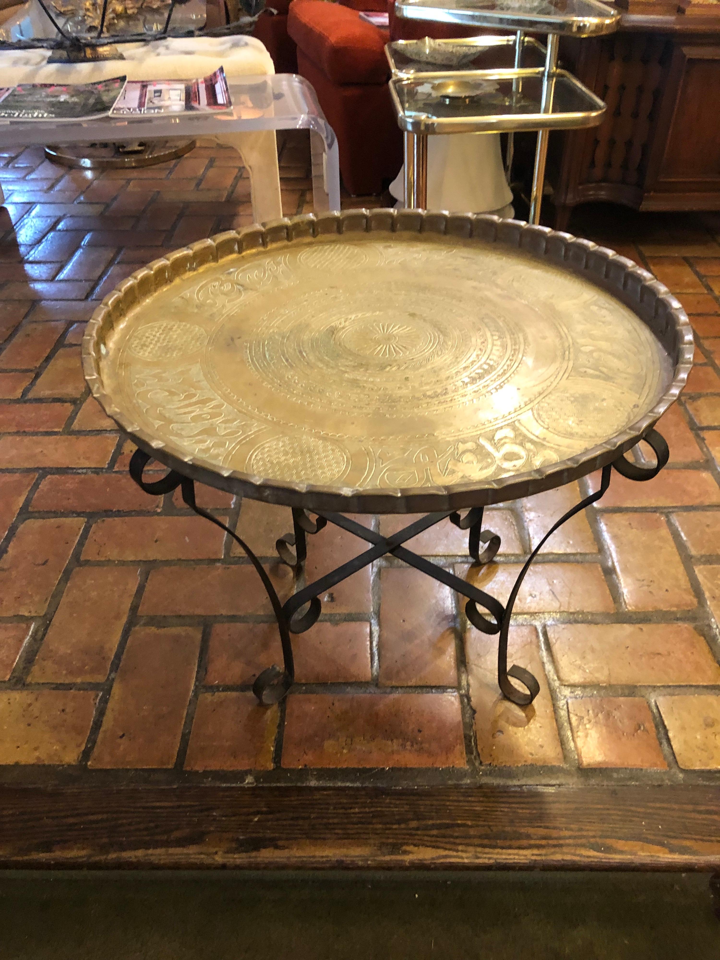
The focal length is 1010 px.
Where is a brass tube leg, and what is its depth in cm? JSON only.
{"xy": [543, 134], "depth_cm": 188.9}
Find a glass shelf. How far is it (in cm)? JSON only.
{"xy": [494, 102], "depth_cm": 188.4}
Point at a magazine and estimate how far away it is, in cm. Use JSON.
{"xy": [175, 95], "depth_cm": 225.9}
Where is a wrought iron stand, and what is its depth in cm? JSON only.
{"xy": [391, 545], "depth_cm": 131.5}
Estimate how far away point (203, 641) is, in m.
1.528
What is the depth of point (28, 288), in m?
2.383
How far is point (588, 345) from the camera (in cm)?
125.5
